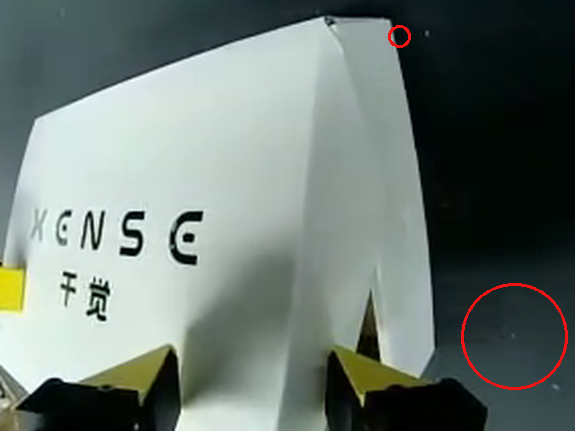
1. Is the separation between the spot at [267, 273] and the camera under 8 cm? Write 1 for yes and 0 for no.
0
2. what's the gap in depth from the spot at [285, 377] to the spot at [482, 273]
4.9 cm farther.
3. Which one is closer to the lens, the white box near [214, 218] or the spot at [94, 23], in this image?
The white box near [214, 218] is closer.
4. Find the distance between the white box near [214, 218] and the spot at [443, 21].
My estimate is 9.6 cm.
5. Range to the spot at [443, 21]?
Estimated at 12.2 cm.
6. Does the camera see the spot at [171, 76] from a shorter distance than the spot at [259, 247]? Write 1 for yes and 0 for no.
0
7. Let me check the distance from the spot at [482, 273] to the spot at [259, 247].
Roughly 9.4 cm in a straight line.
